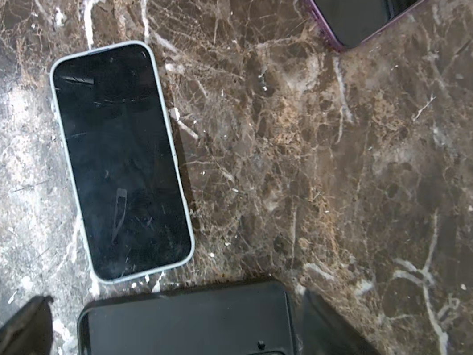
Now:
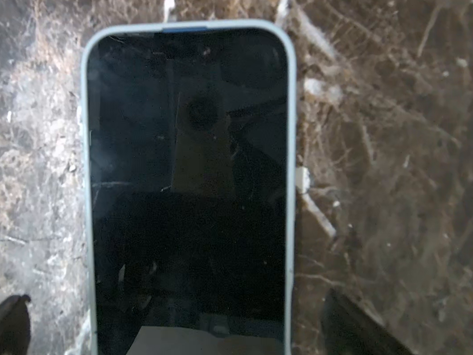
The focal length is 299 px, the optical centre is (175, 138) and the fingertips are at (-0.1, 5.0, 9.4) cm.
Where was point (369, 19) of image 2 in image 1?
[188, 31]
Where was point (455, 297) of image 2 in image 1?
[263, 154]
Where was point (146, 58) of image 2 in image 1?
[82, 69]
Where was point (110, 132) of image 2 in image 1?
[70, 109]
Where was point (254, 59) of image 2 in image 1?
[134, 58]
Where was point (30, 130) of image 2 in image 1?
[26, 122]
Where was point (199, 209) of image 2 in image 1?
[123, 136]
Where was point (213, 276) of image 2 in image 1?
[139, 169]
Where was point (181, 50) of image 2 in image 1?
[99, 62]
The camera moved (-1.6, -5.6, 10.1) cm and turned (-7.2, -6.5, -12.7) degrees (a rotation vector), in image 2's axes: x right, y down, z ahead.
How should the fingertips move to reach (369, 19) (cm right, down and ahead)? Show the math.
Same point in image 1: (188, 31)
Lens distortion: small
Corrected for the turn = (188, 31) rotated by (7.2, 6.5, 12.7) degrees = (253, -6)
Shift in x = 253 − 369 = -116 px
Pixels from centre = 253 − 175 = 78 px
Depth = (focal length × move right − pixels from centre × move ahead) ÷ shift = (299 × (-1.6) − 78 × 10.1) ÷ (-116) = (-478.4 − 787.8) ÷ (-116) = -1266.2 ÷ (-116) = 10.9 cm
Right of the camera ≈ 7.1 cm
Down from the camera ≈ -4.0 cm
From the fingertips = (right, down, depth) − fingertips = (7.1, -4.0, 10.9) − (-0.1, 5.0, 9.4) = (7.2, -9.0, 1.5) cm
Would closing now pinch that exact spot? no
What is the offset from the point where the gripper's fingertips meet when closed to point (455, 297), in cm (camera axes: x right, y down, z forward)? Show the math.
Same point in image 1: (263, 154)
Lens distortion: small
Corrected for the turn = (263, 154) rotated by (7.2, 6.5, 12.7) degrees = (299, 140)
Shift in y = 140 − 297 = -157 px
Pixels from centre = 140 − 138 = 2 px
Depth = (focal length × move down − pixels from centre × move ahead) ÷ shift = (299 × (-5.6) − 2 × 10.1) ÷ (-157) = (-1674.4 − 20.2) ÷ (-157) = -1694.6 ÷ (-157) = 10.8 cm
Right of the camera ≈ 10.2 cm
Down from the camera ≈ 5.4 cm
From the fingertips = (right, down, depth) − fingertips = (10.2, 5.4, 10.8) − (-0.1, 5.0, 9.4) = (10.3, 0.4, 1.4) cm
Would closing now pinch that exact spot? no
